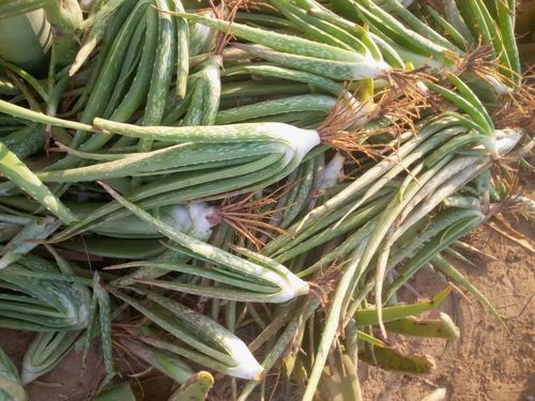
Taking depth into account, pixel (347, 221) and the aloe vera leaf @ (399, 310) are 15 cm apart.
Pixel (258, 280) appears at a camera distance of 135 cm.
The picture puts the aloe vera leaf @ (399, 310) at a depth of 139 cm.
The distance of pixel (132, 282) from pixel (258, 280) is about 19 cm.
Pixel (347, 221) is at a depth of 143 cm.
